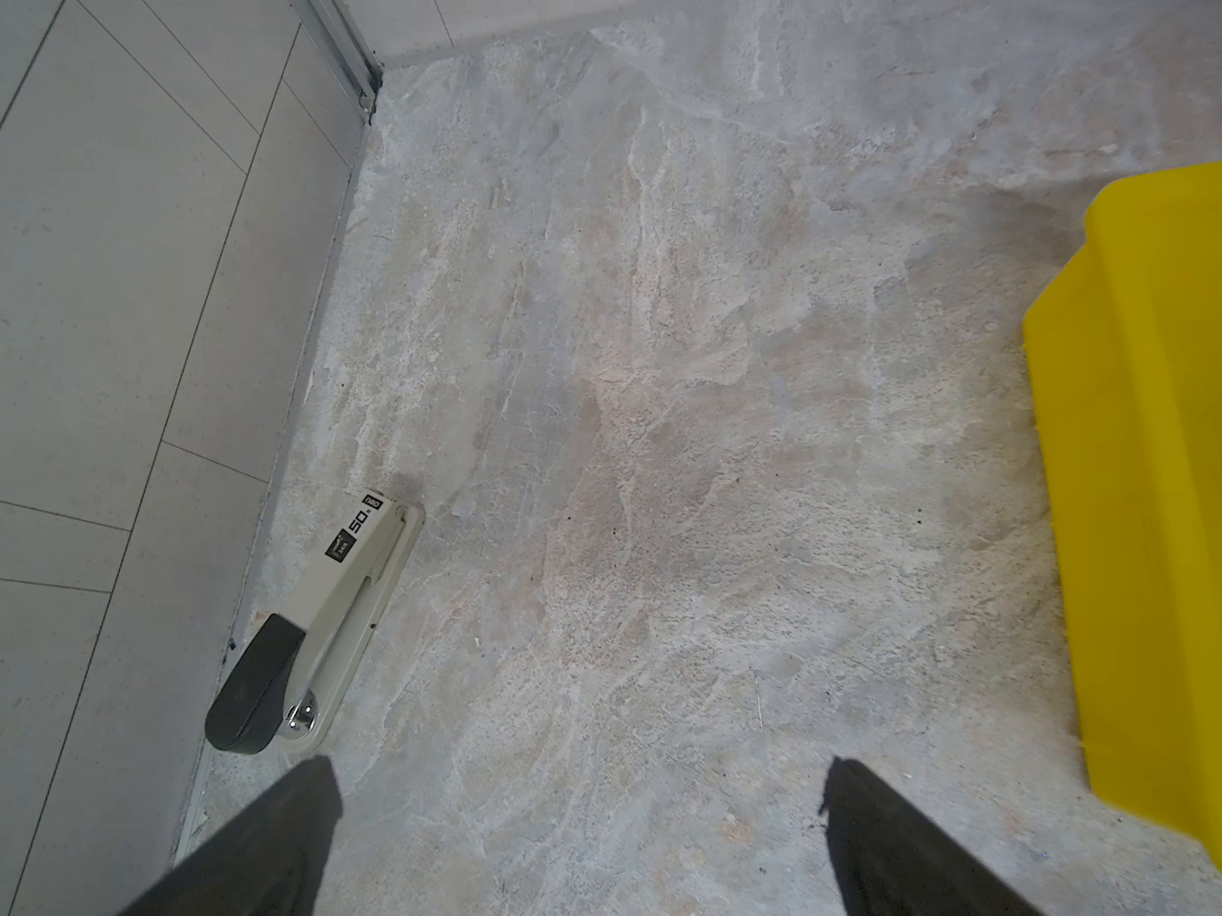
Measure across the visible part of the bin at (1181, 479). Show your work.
Physical size: about 22.9 cm
Edge pixels: (1181, 168), (1181, 832)
Size in pixels = 832 - 168 = 664 px
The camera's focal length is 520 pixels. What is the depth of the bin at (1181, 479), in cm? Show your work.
Distance from the camera = focal length * physical size / size in pixels = 520 * 22.9 / 664 = 17.9 cm
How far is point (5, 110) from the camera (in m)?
0.27
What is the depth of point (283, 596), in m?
0.34
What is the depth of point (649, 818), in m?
0.25
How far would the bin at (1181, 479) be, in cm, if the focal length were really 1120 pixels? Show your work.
Distance from the camera = focal length * physical size / size in pixels = 1120 * 22.9 / 664 = 38.6 cm
